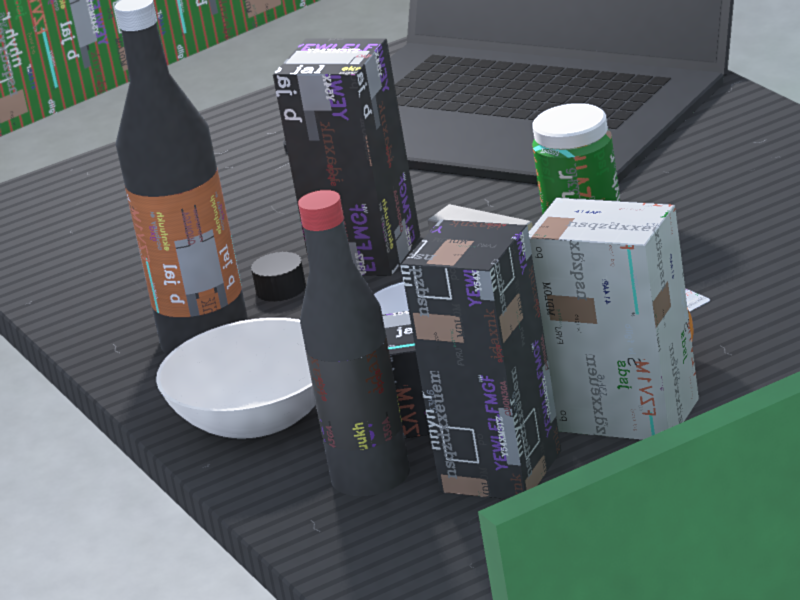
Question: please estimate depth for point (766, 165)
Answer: approximately 2.49 m

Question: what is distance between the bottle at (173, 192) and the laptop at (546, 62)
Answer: approximately 0.59 m

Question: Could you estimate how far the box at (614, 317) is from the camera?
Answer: approximately 2.07 m

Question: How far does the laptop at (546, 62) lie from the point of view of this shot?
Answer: approximately 2.73 m

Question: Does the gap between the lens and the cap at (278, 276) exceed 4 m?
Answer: no

